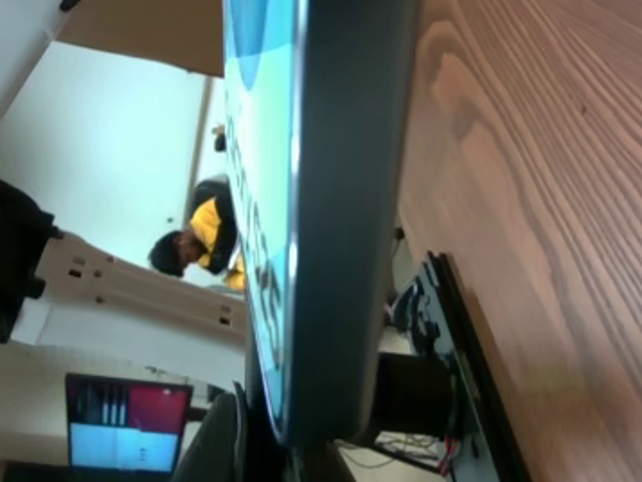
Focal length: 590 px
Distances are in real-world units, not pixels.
The distance separating the spot at <436, 22> and the spot at <637, 400> is roughly 18.9 inches.
The distance between the lens and the spot at <436, 22> is 26.7 inches.
From the spot at <47, 94> to the spot at <47, 470> it is 88.3 inches.
The depth of the spot at <47, 94> is 97.4 inches.
In this image, the depth of the spot at <47, 470> is roughly 133.0 inches.
The depth of the spot at <637, 400> is 13.4 inches.
The camera is separated from the spot at <545, 38> by 18.2 inches.
The spot at <522, 448> is at a depth of 17.1 inches.
